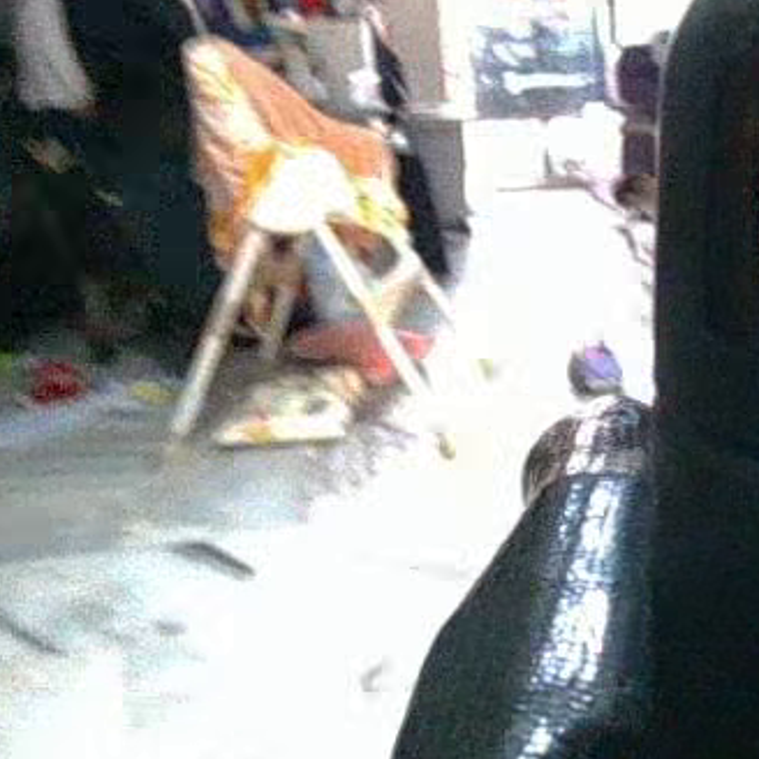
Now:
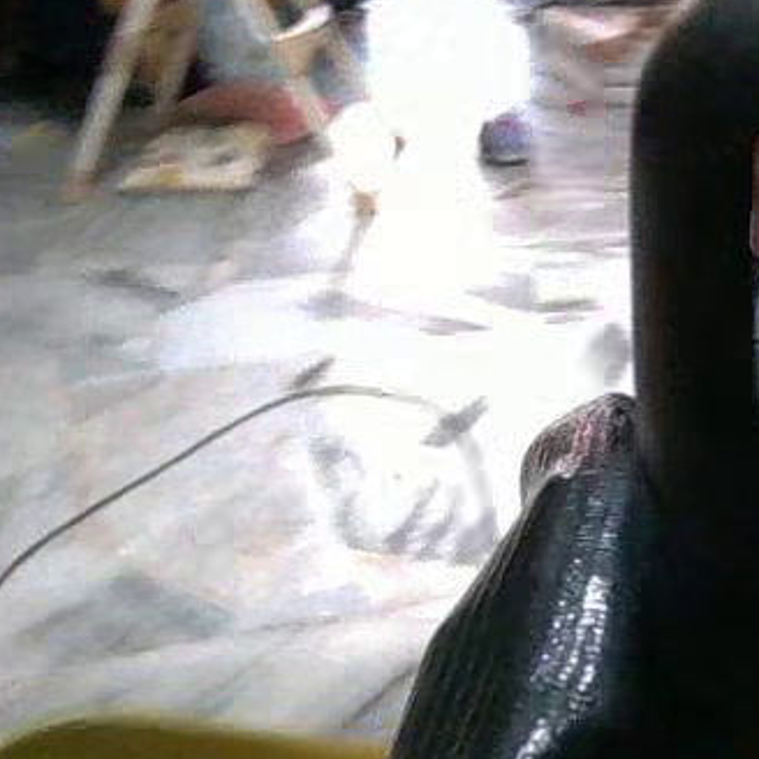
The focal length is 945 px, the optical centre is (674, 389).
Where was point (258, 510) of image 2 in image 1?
out of view
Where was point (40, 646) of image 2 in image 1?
out of view
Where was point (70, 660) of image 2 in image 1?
out of view
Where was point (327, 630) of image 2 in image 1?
out of view
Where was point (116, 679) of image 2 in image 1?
out of view
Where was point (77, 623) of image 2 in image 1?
out of view
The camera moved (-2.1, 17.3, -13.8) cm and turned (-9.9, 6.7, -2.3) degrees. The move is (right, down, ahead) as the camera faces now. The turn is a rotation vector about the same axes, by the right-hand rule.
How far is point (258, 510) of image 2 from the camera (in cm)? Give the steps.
Same point in image 1: out of view, so can't triangulate
Estimated depth ≈ 124.6 cm
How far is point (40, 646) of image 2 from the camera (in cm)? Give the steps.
Same point in image 1: out of view, so can't triangulate
Estimated depth ≈ 103.5 cm
